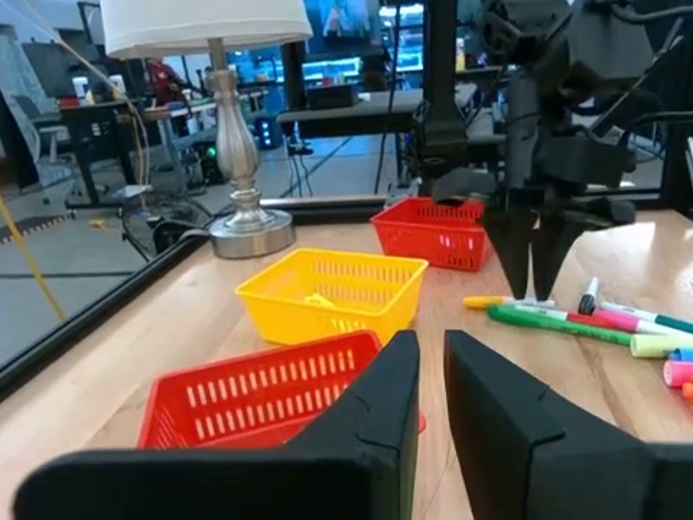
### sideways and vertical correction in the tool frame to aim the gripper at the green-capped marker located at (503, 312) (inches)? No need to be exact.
Right 4 in; down 6 in

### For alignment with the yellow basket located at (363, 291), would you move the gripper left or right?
Left

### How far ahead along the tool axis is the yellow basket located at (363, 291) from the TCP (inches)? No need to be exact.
Roughly 14 in

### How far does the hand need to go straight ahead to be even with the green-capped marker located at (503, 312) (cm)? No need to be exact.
Roughly 31 cm

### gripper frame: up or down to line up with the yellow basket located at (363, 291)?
Down

